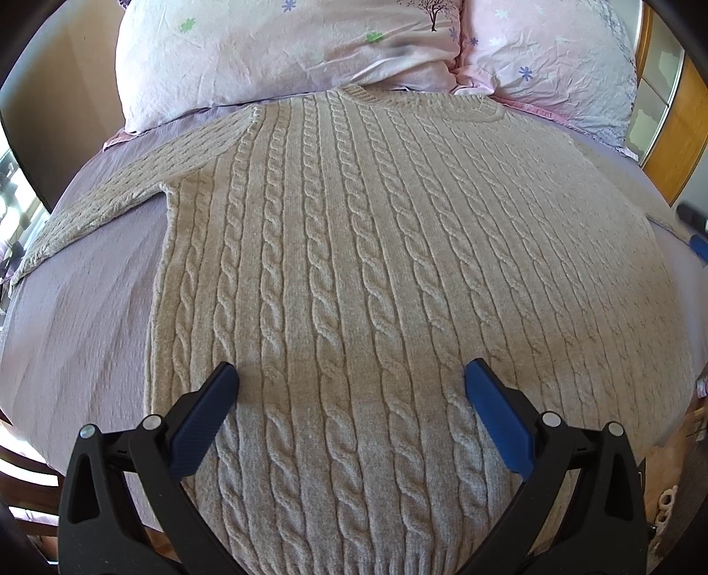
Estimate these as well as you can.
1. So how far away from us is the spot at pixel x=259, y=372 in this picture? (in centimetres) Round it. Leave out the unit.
11
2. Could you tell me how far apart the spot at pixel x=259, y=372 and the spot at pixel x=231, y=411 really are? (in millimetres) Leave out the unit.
22
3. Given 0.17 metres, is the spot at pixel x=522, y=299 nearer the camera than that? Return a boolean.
True
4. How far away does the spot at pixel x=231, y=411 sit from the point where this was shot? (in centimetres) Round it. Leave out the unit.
10
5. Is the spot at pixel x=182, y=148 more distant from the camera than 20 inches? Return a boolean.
False
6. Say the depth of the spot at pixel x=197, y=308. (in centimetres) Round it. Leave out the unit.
12
